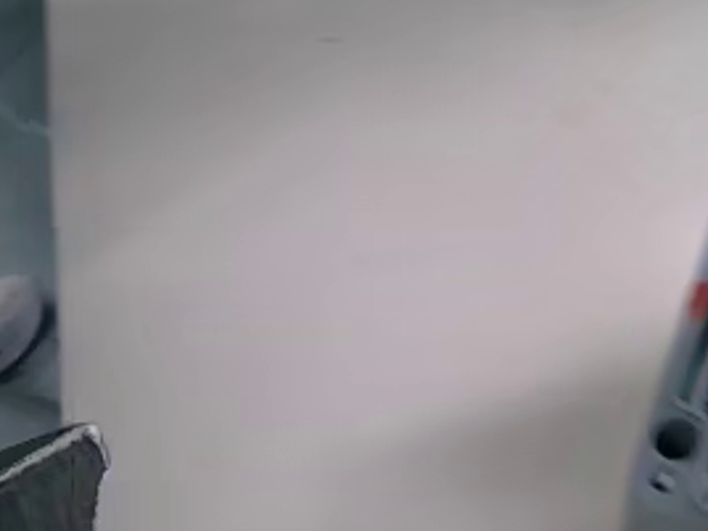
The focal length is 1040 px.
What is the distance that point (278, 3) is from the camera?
11.57 inches

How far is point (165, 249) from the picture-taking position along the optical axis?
0.827 ft

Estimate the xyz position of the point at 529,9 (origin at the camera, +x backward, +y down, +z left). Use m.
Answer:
(-0.281, -0.068, -0.047)

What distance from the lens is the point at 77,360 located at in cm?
23.8

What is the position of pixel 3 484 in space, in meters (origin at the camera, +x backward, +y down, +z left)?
(-0.081, 0.017, 0.028)

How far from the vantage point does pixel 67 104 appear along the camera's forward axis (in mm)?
285

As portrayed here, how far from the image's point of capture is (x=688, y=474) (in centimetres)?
15.7

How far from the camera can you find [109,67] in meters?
0.290

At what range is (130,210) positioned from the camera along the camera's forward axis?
0.261 metres

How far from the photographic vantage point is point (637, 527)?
0.558ft

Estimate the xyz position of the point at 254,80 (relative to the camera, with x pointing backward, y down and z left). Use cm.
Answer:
(-27.9, -4.9, 2.6)

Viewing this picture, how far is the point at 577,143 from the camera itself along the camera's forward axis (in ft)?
0.834
